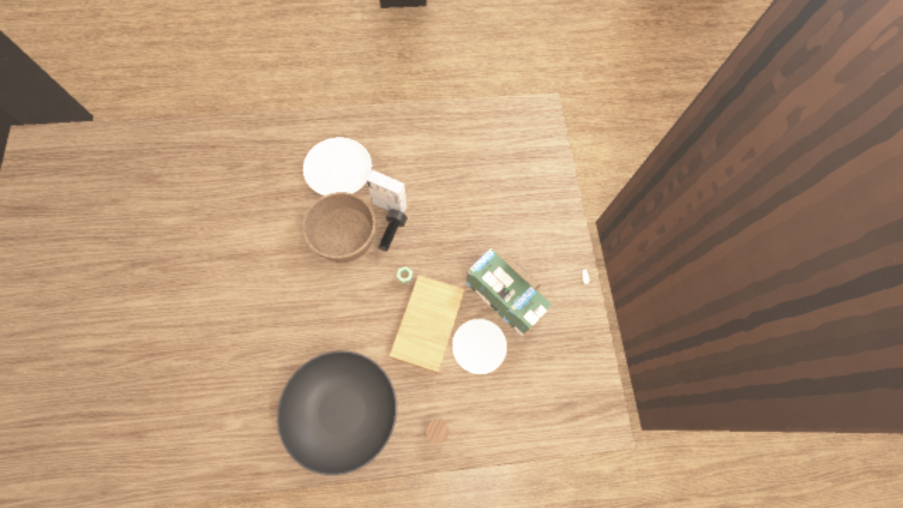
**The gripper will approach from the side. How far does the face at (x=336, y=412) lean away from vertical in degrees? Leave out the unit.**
90

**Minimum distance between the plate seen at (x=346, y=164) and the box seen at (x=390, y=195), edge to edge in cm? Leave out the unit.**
3.2

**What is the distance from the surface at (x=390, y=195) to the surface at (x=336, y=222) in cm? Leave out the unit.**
12.8

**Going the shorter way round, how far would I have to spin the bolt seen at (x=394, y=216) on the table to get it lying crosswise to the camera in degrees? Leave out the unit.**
70

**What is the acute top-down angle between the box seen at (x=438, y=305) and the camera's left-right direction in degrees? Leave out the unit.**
72

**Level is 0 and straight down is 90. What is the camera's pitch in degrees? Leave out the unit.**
70

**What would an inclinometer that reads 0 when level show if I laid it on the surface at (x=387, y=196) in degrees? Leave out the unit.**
89

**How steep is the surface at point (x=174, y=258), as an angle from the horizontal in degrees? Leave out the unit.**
0

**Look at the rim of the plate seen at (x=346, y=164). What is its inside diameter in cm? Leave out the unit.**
12.6

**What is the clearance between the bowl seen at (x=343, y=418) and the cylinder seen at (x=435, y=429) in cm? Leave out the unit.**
5.3

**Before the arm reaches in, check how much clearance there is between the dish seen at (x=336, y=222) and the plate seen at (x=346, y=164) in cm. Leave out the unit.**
1.5

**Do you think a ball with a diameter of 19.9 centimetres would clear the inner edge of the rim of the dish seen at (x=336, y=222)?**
No

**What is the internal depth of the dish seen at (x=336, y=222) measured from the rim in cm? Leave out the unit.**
4.3

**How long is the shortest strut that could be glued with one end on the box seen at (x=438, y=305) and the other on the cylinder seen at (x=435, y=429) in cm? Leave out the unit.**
7.4

